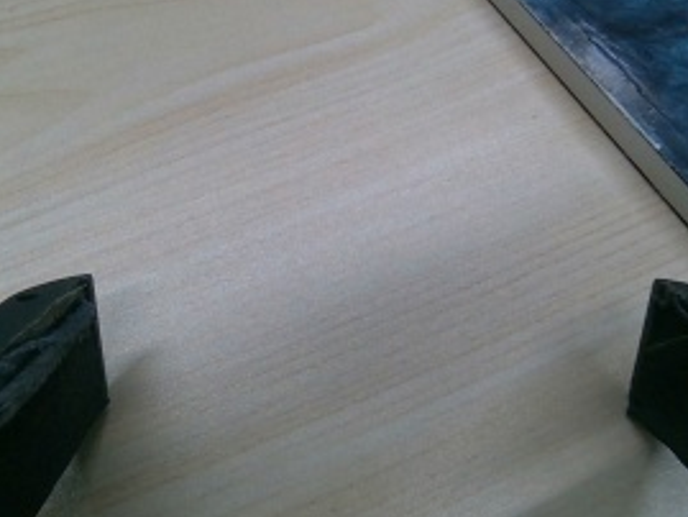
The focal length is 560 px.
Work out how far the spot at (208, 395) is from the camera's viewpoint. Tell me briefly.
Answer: About 9.8 centimeters from the camera.
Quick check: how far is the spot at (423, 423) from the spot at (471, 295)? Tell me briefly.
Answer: Estimated: 2.6 centimeters.
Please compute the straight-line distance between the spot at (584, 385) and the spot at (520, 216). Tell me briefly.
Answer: 3.6 centimeters or so.
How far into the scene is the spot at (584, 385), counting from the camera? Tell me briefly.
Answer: It's roughly 10.1 centimeters from the lens.
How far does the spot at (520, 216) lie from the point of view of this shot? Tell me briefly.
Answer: Looks like 11.6 centimeters.
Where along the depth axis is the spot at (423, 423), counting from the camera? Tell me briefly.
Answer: Roughly 9.6 centimeters.
